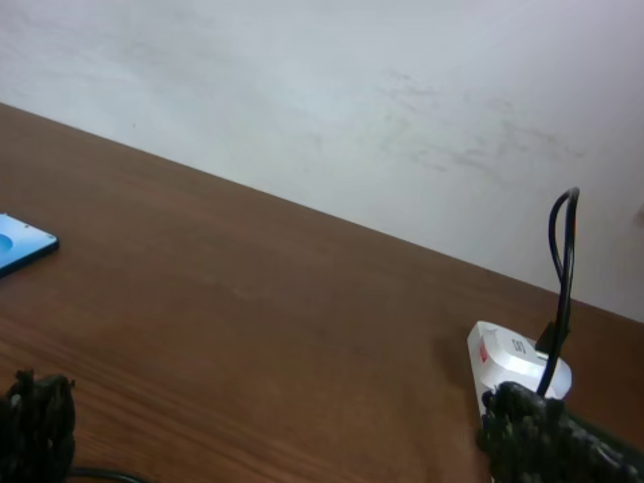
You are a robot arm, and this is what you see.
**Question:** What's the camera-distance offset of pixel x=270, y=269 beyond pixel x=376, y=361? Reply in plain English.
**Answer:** 0.078 meters more distance.

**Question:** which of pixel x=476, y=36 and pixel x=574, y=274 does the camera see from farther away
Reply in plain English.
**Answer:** Pixel x=574, y=274 is farther.

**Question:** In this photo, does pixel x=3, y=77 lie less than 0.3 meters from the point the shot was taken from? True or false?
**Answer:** False

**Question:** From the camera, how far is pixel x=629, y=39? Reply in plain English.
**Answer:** Pixel x=629, y=39 sits about 0.500 meters away.

